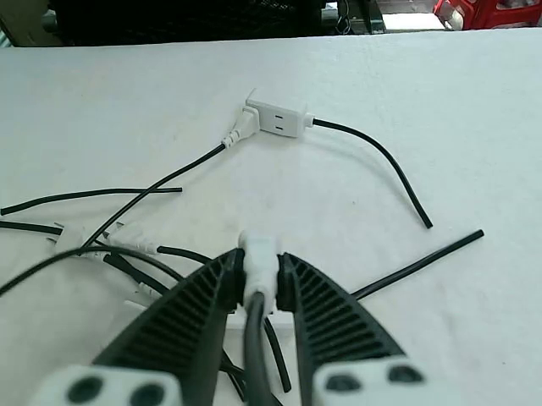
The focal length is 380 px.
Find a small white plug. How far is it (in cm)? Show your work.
Location: (247, 124)
Edges: (235, 144), (256, 110)
Size in pixels = sqrt((256 - 235)^2 + (144 - 110)^2) = 40 px
True size: about 3.0 cm
Distance = focal length * true size / size in pixels = 380 * 3.0 / 40 = 28.5 cm
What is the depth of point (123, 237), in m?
0.259
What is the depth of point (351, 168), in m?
0.293
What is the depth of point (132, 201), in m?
0.275
